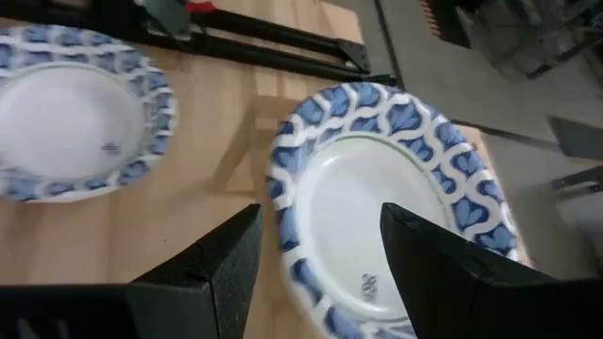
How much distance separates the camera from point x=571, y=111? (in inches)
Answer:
Somewhere near 111.9 inches.
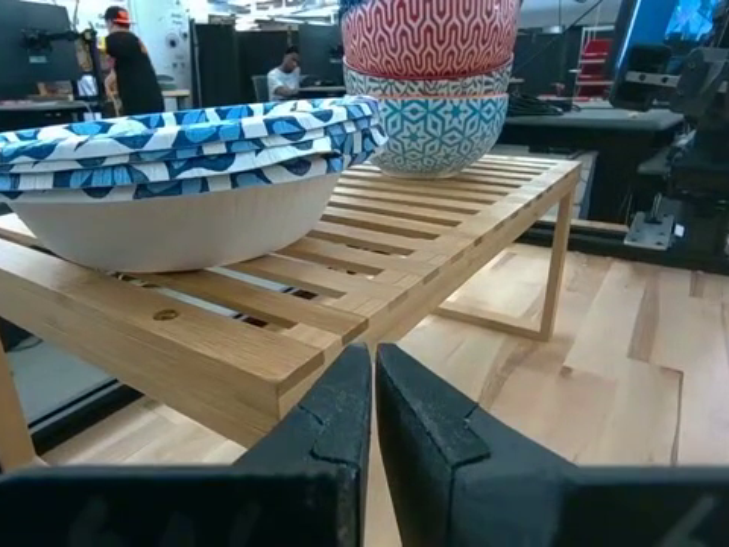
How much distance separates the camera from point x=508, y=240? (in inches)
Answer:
Somewhere near 10.8 inches.
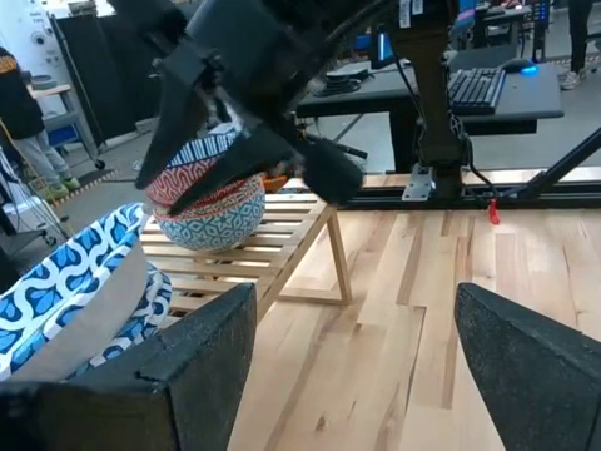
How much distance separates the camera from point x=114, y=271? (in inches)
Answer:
Somewhere near 9.6 inches.
